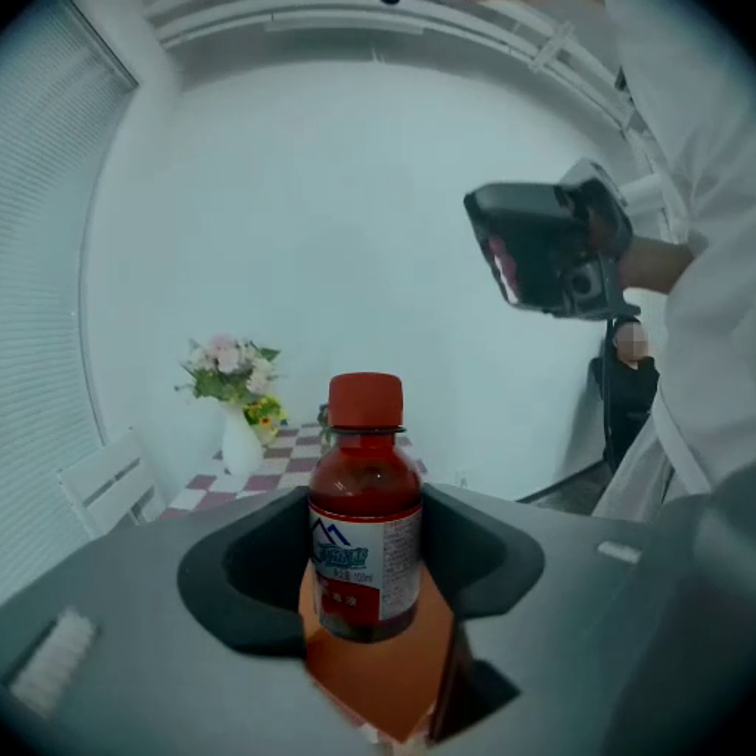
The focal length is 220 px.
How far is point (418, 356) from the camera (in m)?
0.83
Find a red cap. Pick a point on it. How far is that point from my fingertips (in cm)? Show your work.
Where the fingertips would meet: at (382, 479), depth ≈ 11.0 cm
Red cap: at (363, 400), depth ≈ 10.2 cm
Forward = object depth - fingertip depth = 10.2 - 11.0 = -0.8 cm
Right of the fingertips ≈ -0.9 cm
Down from the fingertips ≈ -4.3 cm
Distance = √(forward² + right² + down²) = √((-0.8)² + (-0.9)² + (-4.3)²) = 4.5 cm
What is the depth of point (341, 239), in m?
0.72
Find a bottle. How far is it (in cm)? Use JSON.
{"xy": [363, 485], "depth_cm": 9.3}
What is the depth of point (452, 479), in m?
0.95
